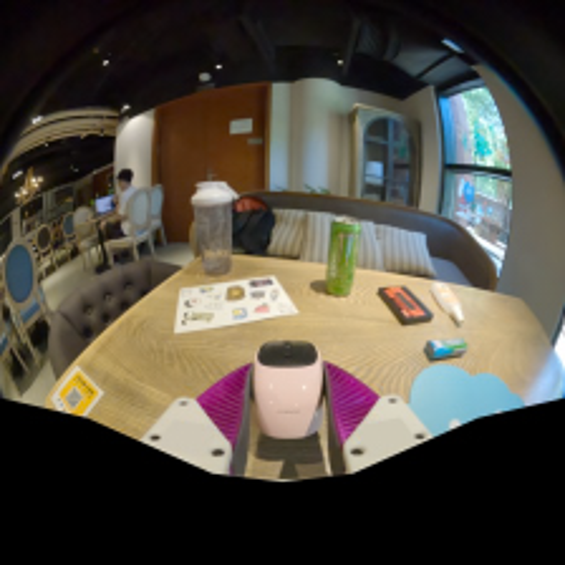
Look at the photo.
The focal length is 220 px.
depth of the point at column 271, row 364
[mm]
~129 mm
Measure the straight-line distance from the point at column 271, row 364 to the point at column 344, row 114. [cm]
~317.3 cm
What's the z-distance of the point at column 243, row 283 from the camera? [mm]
~494 mm
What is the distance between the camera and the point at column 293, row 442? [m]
~0.182 m
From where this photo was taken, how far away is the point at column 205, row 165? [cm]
~280.7 cm
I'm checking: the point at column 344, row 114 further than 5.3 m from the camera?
No
